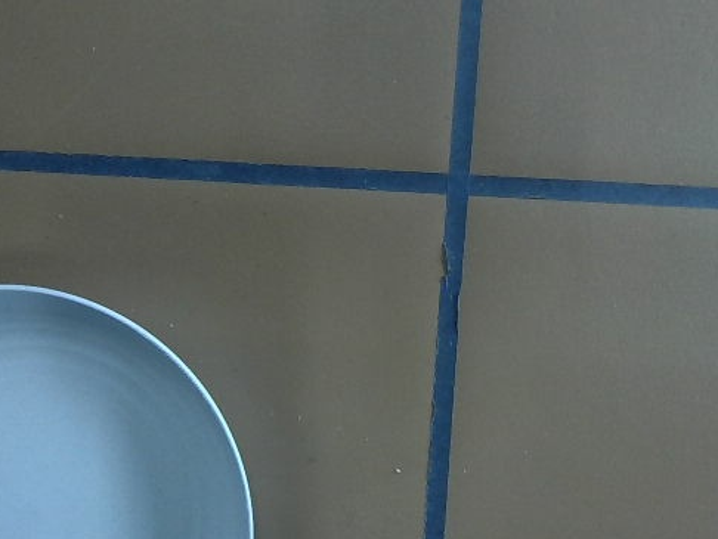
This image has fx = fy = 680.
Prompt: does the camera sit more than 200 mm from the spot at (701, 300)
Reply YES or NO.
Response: YES

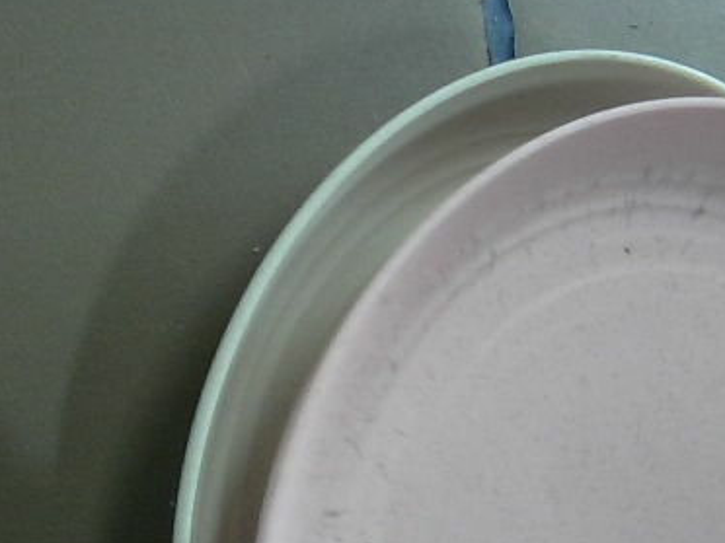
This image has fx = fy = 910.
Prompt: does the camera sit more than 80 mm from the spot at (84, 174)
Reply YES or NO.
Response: YES

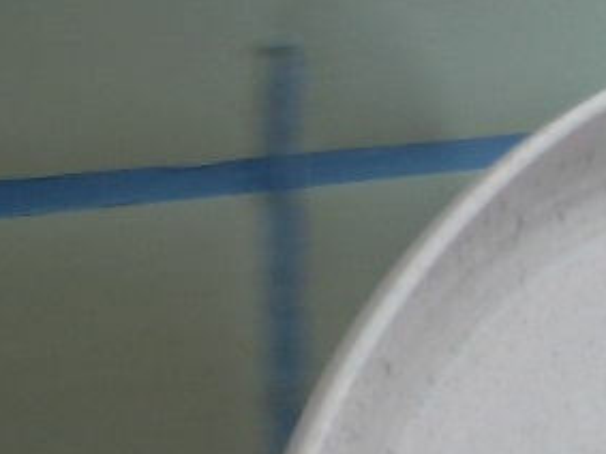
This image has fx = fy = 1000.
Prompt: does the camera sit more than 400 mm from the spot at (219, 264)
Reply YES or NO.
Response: NO

